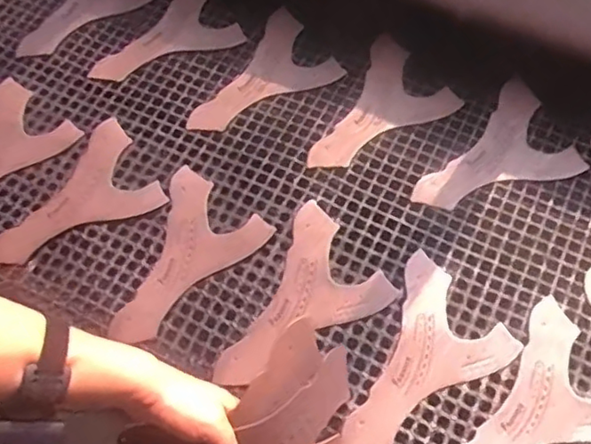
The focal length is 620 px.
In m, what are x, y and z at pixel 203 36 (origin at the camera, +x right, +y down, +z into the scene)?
(-0.133, -0.271, 0.905)

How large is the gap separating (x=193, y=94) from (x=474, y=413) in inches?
21.19

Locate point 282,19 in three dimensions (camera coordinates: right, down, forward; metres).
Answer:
(-0.020, -0.300, 0.918)

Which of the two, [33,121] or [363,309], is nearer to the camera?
[363,309]

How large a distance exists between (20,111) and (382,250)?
52.0cm

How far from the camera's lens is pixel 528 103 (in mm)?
823

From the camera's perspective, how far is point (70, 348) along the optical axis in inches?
19.57

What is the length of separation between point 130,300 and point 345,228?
267 millimetres

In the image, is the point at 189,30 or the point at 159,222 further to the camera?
the point at 189,30

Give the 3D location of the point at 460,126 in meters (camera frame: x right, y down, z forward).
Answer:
(0.217, -0.125, 0.811)

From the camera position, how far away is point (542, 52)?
83.7cm

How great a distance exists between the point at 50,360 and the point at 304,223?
0.35 meters

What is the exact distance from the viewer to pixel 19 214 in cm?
78.2

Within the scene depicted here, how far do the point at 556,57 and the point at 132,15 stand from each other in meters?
0.60

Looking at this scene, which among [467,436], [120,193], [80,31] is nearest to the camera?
[467,436]

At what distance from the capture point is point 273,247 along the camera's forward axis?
738 millimetres

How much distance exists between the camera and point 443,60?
0.86m

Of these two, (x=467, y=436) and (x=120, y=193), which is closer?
(x=467, y=436)

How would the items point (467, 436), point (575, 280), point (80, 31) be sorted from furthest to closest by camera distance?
point (80, 31)
point (575, 280)
point (467, 436)

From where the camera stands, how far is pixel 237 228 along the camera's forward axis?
75.6 cm

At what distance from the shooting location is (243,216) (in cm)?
76.2

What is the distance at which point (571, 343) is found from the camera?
686 mm

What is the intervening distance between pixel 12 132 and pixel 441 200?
0.57 metres
